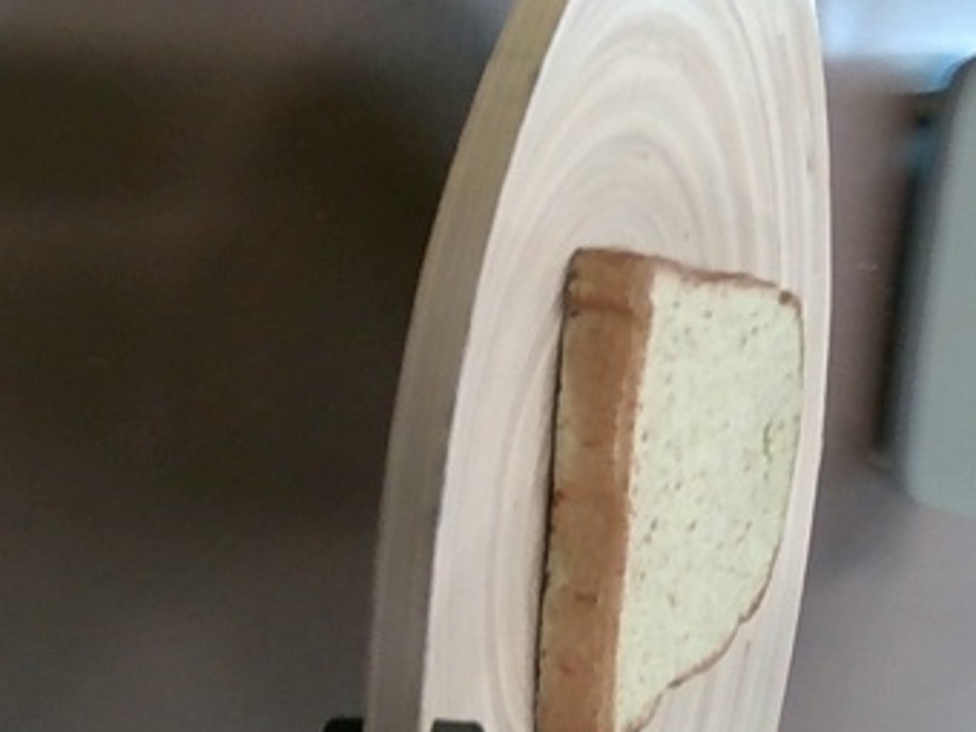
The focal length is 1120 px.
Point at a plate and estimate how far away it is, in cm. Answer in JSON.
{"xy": [673, 139], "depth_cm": 25.6}
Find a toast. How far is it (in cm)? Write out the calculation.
Location: (690, 483)
Edge pixels: (652, 719), (689, 267)
Size in pixels = √((689 - 652)² + (719 - 267)²) = 454 px
Actual size ≈ 10.5 cm
Depth = focal length · actual size / size in pixels = 1120 · 10.5 / 454 = 25.9 cm
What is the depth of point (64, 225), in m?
0.224
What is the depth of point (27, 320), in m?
0.223
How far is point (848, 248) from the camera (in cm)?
50.9
